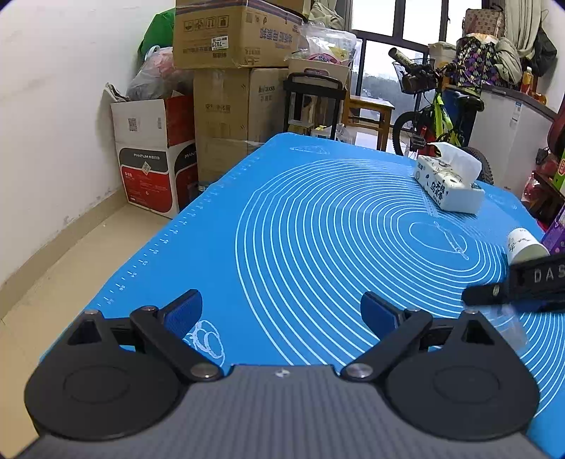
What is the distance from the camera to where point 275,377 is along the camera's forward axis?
0.06 m

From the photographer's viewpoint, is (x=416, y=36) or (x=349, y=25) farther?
(x=416, y=36)

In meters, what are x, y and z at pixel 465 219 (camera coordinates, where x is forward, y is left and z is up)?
(0.373, -0.311, 0.019)

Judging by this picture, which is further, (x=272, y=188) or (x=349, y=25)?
(x=349, y=25)

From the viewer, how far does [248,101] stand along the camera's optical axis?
761 millimetres

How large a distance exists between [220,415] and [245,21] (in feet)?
2.66

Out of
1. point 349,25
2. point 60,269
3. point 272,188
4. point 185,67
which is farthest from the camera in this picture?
point 349,25

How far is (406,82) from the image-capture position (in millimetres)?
1206

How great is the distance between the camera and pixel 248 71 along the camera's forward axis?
701 millimetres

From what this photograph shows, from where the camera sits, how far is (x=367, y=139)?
2.27m

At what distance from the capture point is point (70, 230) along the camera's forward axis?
0.87 meters

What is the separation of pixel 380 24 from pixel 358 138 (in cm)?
149.1

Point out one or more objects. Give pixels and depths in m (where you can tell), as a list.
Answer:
- bicycle (438, 106): 1.117 m
- clear cup (509, 325)

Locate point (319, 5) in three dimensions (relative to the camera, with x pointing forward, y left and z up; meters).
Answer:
(1.263, -0.241, 1.496)

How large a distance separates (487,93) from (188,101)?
1.83 metres

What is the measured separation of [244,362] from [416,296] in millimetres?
178

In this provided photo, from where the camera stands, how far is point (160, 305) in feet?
0.68

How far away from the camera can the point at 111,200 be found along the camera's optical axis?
1070 mm
